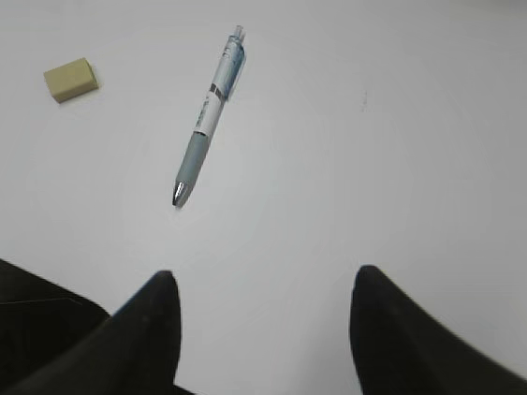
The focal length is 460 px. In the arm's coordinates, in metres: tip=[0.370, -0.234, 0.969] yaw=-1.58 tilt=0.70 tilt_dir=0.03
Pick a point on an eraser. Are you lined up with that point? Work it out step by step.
Eraser: pixel (70, 80)
Going straight down, the gripper lands at: (271, 322)
Offset right in the picture ≈ -0.143 m
Offset up in the picture ≈ 0.171 m
Picture right, in the arm's axes = (cos(yaw), sin(yaw)) = (cos(-1.58), sin(-1.58)) = (-0.009, -1.000)
Picture up, in the arm's axes = (-sin(yaw), cos(yaw)) = (1.000, -0.009)
Move = offset right × picture right + offset up × picture up = -0.143 × (-0.009, -1.000) + 0.171 × (1.000, -0.009) = (0.172, 0.141) m
New position = tip + move = (0.370, -0.234) + (0.172, 0.141) = (0.542, -0.093) m
Distance to move = √(0.172² + 0.141²) = 0.222 m
Lined up (within 0.02 m)? 0.222 ≥ 0.02, so no
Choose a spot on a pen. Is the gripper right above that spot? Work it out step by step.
Pen: pixel (233, 56)
Going straight down, the gripper lands at: (271, 322)
Offset right in the picture ≈ -0.027 m
Offset up in the picture ≈ 0.191 m
Picture right, in the arm's axes = (cos(yaw), sin(yaw)) = (cos(-1.58), sin(-1.58)) = (-0.009, -1.000)
Picture up, in the arm's axes = (-sin(yaw), cos(yaw)) = (1.000, -0.009)
Move = offset right × picture right + offset up × picture up = -0.027 × (-0.009, -1.000) + 0.191 × (1.000, -0.009) = (0.191, 0.025) m
New position = tip + move = (0.370, -0.234) + (0.191, 0.025) = (0.561, -0.209) m
Distance to move = √(0.191² + 0.025²) = 0.193 m
Lined up (within 0.02 m)? 0.193 ≥ 0.02, so no
